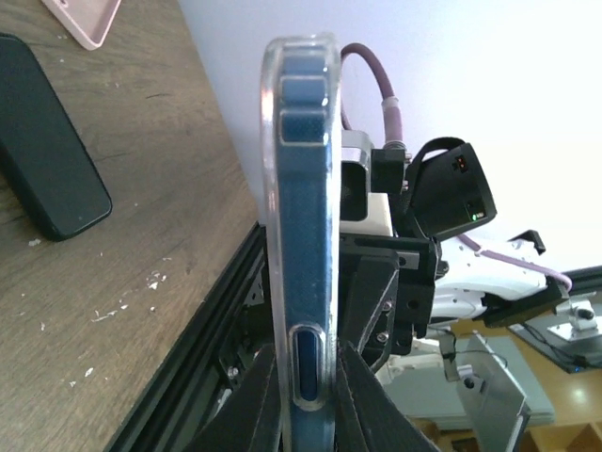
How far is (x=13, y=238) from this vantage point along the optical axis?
0.819 feet

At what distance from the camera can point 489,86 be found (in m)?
0.65

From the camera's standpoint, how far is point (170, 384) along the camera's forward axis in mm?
366

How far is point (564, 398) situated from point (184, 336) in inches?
164.93

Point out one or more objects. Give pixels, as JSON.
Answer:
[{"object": "clear case", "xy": [270, 236]}]

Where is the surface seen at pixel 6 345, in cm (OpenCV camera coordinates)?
(-18.7, 7.2, 22.8)

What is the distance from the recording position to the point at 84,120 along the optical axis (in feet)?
1.12

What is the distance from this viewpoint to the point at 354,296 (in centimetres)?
17.5

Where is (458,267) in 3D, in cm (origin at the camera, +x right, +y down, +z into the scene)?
(15.2, 3.8, 36.3)

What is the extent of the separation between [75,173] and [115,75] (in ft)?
0.53

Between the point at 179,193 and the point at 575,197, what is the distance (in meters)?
0.73

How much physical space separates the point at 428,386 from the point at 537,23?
11.011 feet

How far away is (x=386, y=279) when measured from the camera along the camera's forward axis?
18.2 centimetres

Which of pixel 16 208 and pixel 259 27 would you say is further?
pixel 259 27

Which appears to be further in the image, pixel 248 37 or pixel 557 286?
pixel 248 37

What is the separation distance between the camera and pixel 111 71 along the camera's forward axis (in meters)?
0.40

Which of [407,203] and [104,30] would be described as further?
[104,30]

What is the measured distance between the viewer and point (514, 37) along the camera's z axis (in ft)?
2.02
